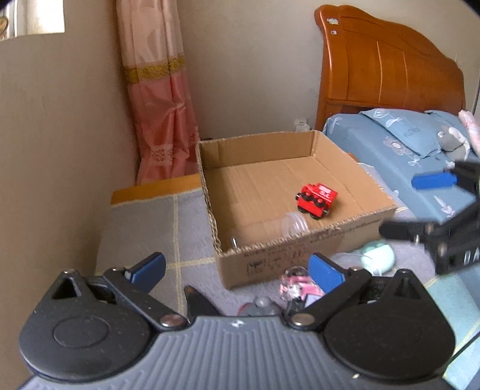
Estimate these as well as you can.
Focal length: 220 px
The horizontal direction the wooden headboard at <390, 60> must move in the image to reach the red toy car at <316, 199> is left.
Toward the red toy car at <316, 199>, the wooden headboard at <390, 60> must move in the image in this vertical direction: down.
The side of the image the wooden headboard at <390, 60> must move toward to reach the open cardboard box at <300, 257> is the left.
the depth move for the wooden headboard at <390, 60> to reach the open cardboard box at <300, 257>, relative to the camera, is closer
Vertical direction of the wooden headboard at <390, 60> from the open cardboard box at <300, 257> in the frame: up
